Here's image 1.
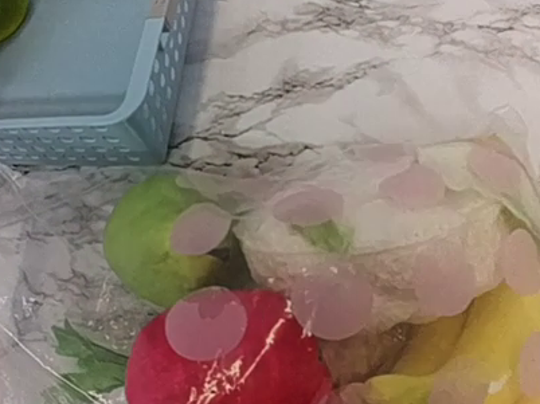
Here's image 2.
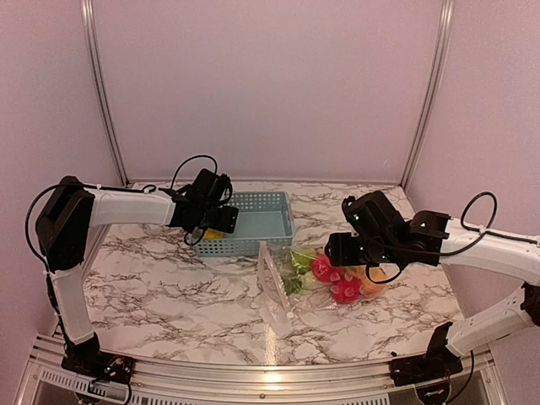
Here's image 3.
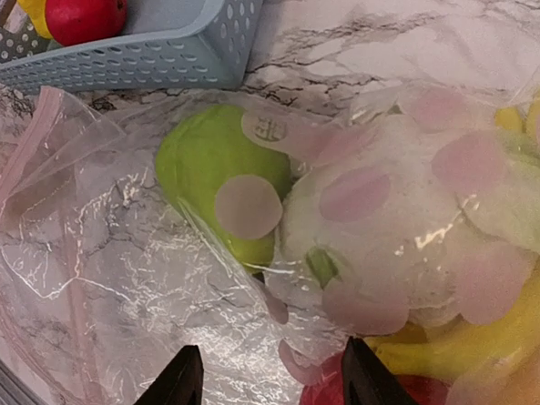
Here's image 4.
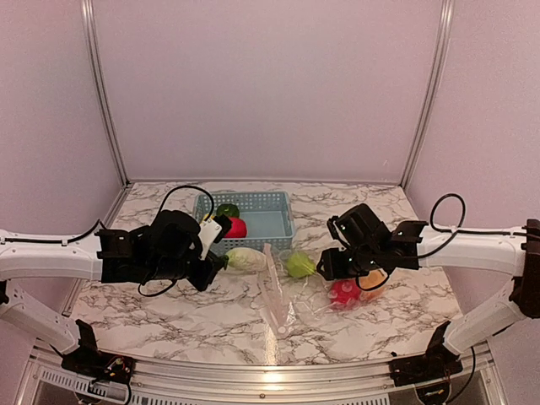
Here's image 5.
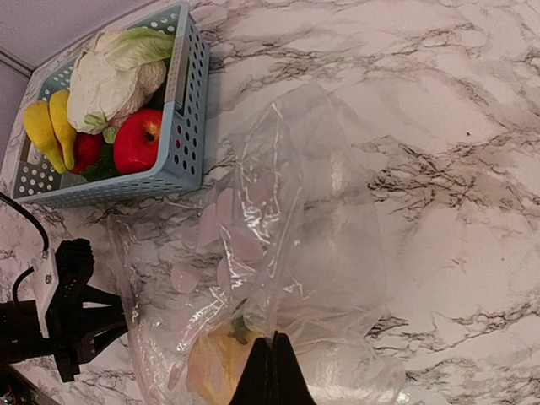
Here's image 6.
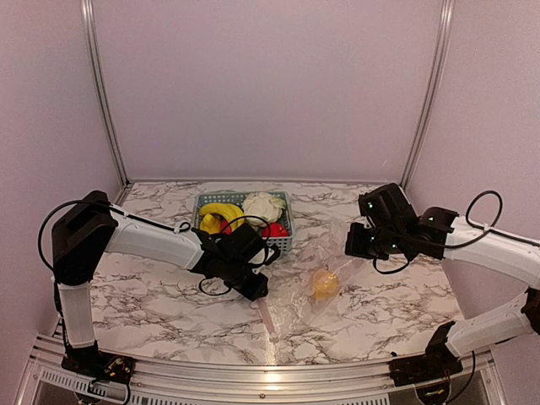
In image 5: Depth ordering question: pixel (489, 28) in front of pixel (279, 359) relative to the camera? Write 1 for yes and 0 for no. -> 0
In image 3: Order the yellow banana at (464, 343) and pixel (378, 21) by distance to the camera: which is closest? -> The yellow banana at (464, 343)
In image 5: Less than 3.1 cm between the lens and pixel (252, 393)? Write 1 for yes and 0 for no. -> 0
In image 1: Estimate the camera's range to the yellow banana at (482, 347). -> About 15.3 cm
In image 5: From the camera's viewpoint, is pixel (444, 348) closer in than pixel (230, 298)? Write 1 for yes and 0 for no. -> 1
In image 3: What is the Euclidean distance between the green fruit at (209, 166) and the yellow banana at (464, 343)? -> About 11.9 cm
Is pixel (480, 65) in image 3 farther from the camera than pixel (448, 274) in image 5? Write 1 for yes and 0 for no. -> 0
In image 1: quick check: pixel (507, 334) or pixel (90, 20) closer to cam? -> Pixel (507, 334)
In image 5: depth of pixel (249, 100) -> About 30.3 cm
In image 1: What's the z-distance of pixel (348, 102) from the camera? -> About 29.4 cm
